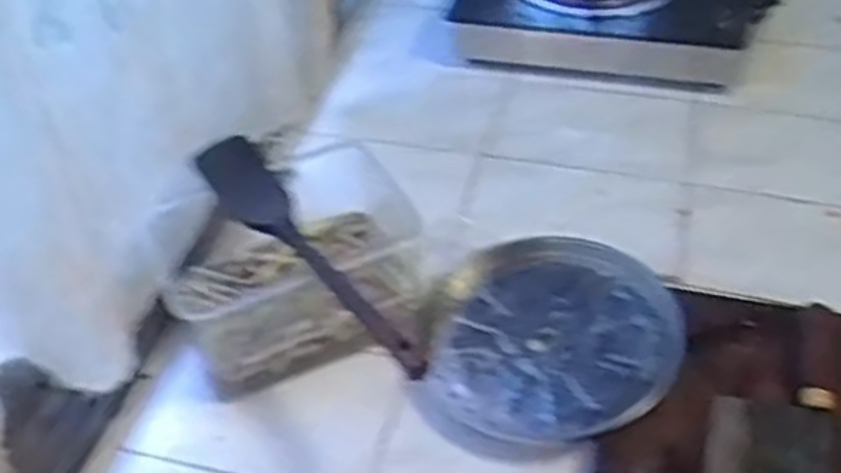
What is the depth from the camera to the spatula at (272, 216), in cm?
77.7
